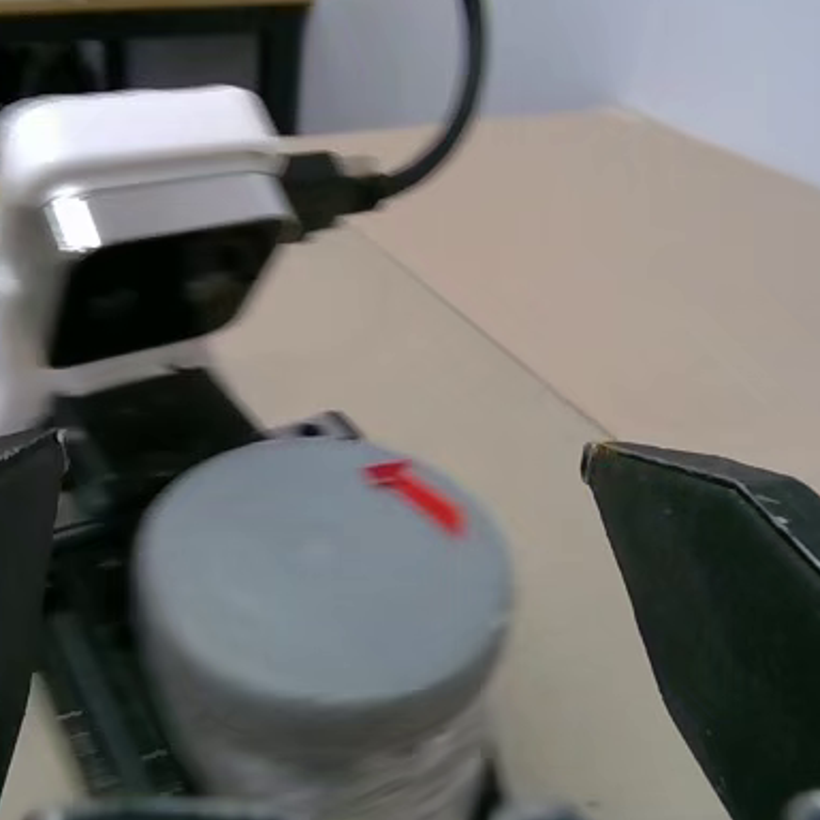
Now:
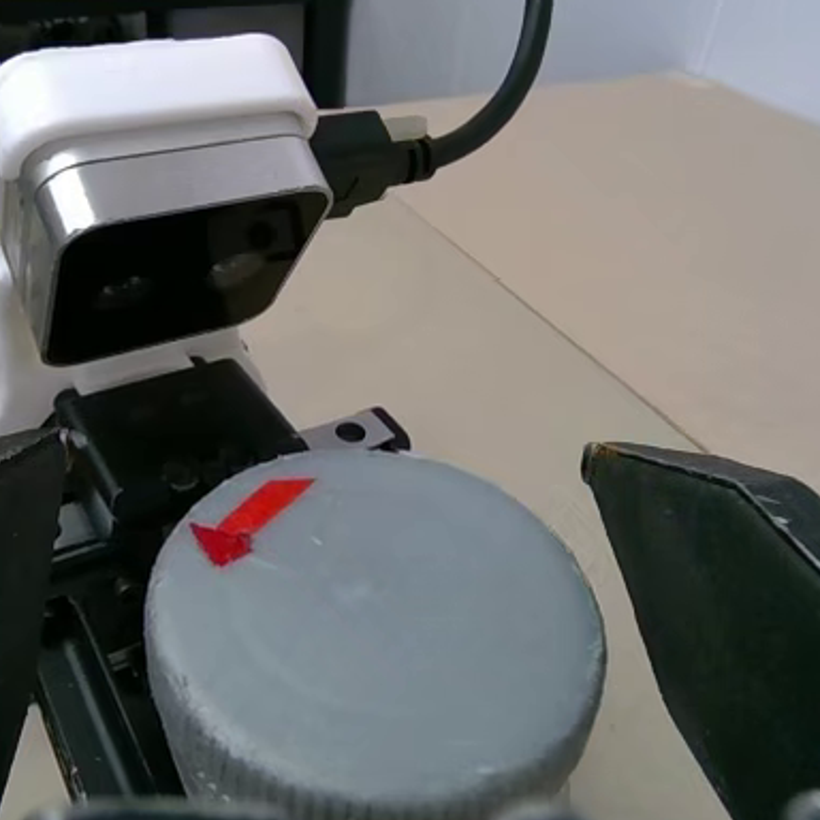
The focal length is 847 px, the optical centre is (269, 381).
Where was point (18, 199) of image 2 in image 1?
[30, 224]
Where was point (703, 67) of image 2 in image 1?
[634, 103]
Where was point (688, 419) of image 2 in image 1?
[614, 424]
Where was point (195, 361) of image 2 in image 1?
[172, 368]
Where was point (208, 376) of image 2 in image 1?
[183, 382]
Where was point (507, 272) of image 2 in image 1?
[452, 292]
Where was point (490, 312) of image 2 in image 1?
[437, 329]
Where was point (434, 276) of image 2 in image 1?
[385, 295]
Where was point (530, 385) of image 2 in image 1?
[474, 395]
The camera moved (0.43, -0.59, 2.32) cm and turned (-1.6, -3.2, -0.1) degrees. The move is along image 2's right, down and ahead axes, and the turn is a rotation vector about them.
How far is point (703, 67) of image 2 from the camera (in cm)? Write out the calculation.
Same point in image 1: (634, 103)
Lens distortion: small
Without the rotation = (634, 103) rotated by (1.6, 3.2, 0.1) degrees = (696, 69)
Parallax in x = 696 - 703 = -7 px, too small to triangulate
Depth ≈ 73.4 cm
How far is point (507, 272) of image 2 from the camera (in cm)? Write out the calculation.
Same point in image 1: (452, 292)
Lens distortion: small
Without the rotation = (452, 292) rotated by (1.6, 3.2, 0.1) degrees = (503, 267)
Parallax in y = 267 - 272 = -5 px, too small to triangulate
Depth ≈ 44.7 cm
